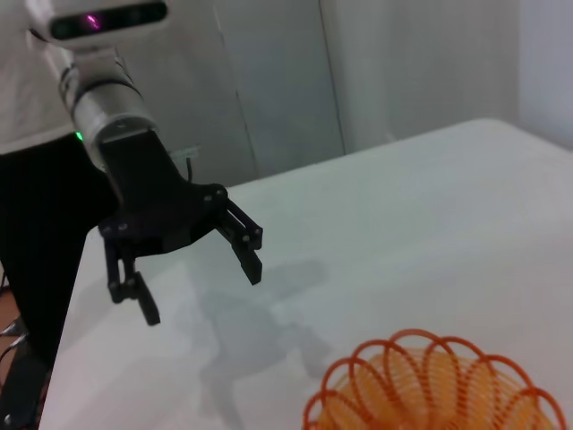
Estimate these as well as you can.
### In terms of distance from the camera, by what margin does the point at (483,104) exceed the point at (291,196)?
0.194 m

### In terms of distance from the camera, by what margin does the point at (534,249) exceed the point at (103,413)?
0.088 m

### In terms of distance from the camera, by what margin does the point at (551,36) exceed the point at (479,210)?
0.120 m

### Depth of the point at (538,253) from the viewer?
0.499 m

